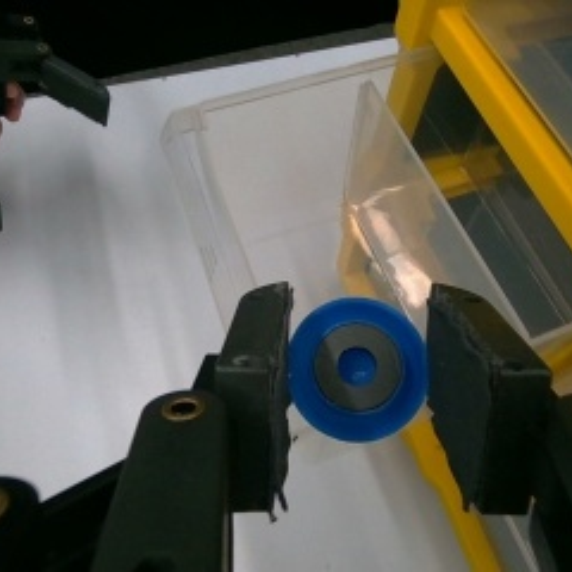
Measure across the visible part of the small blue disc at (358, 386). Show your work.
Physical size ≈ 2.4 cm
Edges: (358, 299), (358, 442)
Size in the image = 442 − 299 = 143 px
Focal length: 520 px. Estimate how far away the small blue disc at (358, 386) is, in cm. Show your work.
Depth = focal length × physical size / size in the image = 520 × 2.4 / 143 = 8.7 cm
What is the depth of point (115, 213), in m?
0.39
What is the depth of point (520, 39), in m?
0.16
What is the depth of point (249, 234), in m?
0.24
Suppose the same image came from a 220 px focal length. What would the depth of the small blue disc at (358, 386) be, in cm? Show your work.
Depth = focal length × physical size / size in the image = 220 × 2.4 / 143 = 3.7 cm
